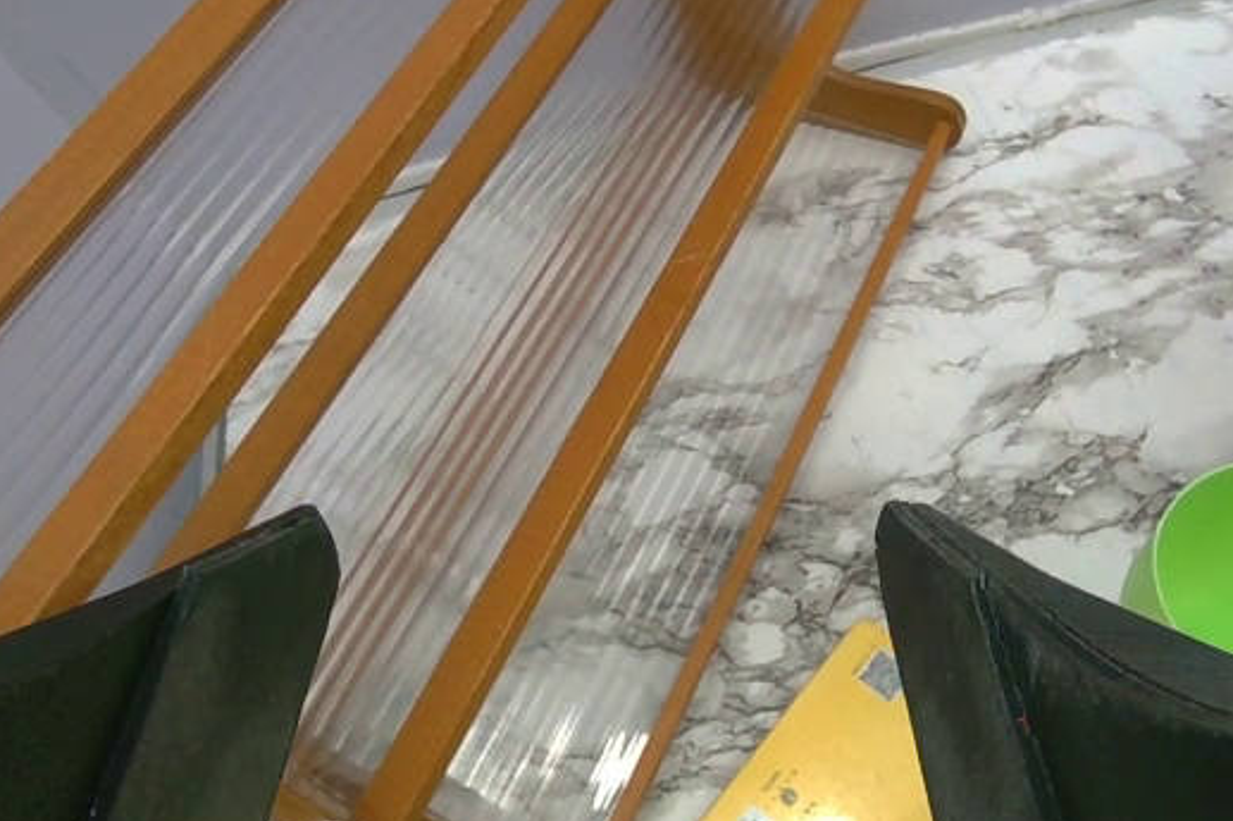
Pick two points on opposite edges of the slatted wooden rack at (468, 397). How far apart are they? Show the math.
True size ≈ 33.7 cm
Opposite edges: (80, 126), (800, 456)
Apparent size = √((800 - 80)² + (456 - 126)²) = 792 px
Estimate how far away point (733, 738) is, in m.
0.44
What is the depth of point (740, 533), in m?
0.49
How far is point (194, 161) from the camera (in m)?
0.29
